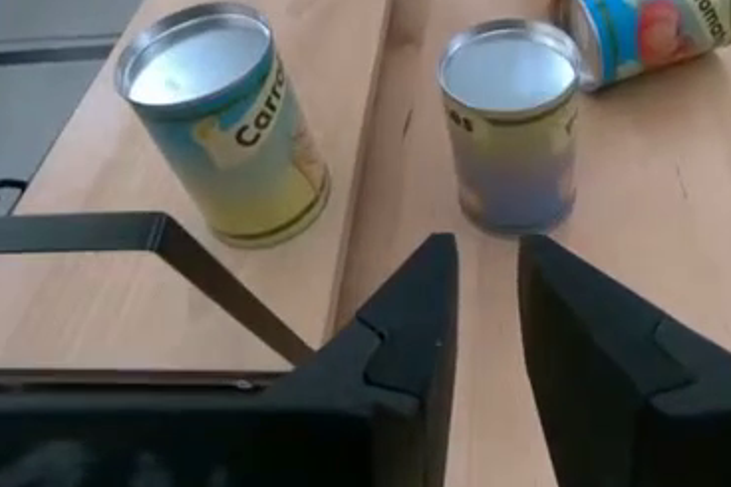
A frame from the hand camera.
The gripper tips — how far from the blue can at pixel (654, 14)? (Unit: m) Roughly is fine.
approximately 0.32 m

